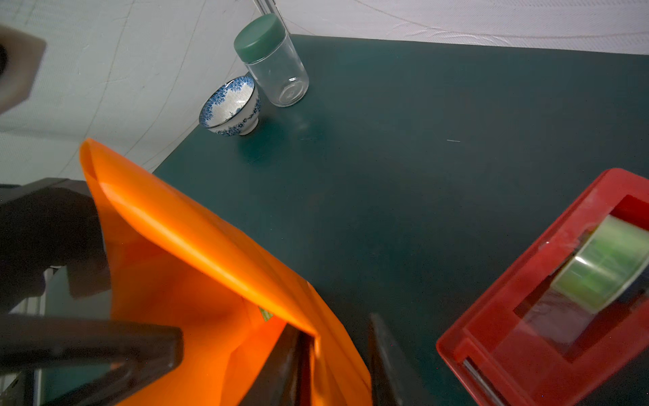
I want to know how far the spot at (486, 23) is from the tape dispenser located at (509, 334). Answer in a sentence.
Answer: The straight-line distance between the spot at (486, 23) and the tape dispenser located at (509, 334) is 357 millimetres.
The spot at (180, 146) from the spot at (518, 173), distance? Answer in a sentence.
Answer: Between the spot at (180, 146) and the spot at (518, 173), the distance is 610 millimetres.
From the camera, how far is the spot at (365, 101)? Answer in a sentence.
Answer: In this image, the depth of the spot at (365, 101) is roughly 351 millimetres.
